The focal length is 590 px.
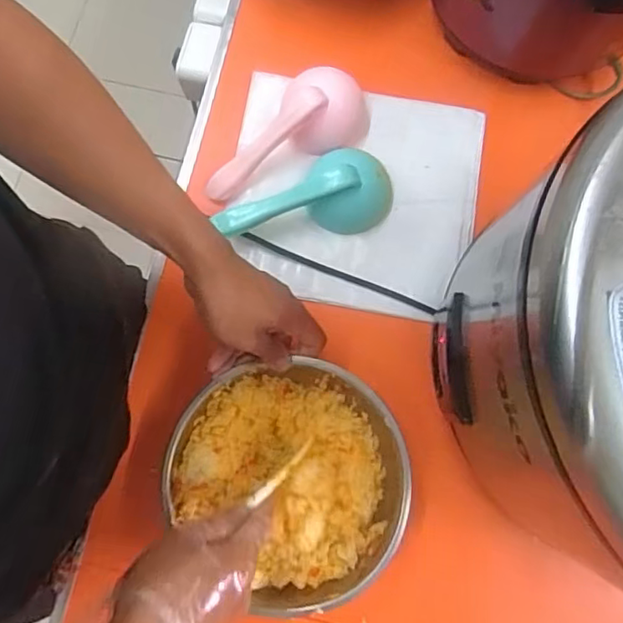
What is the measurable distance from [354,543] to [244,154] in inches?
16.31

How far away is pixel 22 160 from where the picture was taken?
0.429 meters

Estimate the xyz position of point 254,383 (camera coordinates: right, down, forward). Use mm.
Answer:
(-56, 68, 603)

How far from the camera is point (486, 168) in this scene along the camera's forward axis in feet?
2.513

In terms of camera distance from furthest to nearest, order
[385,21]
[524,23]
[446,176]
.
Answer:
[385,21] → [446,176] → [524,23]

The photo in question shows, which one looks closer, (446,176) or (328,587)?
(328,587)

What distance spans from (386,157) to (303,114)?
0.115 m

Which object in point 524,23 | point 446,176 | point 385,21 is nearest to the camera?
point 524,23

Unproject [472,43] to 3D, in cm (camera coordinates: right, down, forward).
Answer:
(18.4, -30.7, 64.4)

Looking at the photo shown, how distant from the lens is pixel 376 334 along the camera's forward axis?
65.5 centimetres

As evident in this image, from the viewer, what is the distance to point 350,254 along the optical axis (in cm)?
65.9

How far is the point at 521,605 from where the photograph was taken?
621 millimetres

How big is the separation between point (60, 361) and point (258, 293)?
7.85 inches

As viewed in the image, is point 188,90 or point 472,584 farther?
point 188,90

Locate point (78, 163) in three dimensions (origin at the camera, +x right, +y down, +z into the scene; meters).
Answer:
(-0.172, -0.110, 0.426)

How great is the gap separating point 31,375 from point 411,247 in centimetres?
43.2

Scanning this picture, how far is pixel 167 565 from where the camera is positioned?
44.5cm

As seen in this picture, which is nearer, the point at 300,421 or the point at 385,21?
the point at 300,421

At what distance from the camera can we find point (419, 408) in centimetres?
64.5

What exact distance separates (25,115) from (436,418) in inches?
18.69

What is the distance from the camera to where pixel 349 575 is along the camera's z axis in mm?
584

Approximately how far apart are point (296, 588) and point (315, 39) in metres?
0.635

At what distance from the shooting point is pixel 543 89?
2.284 feet
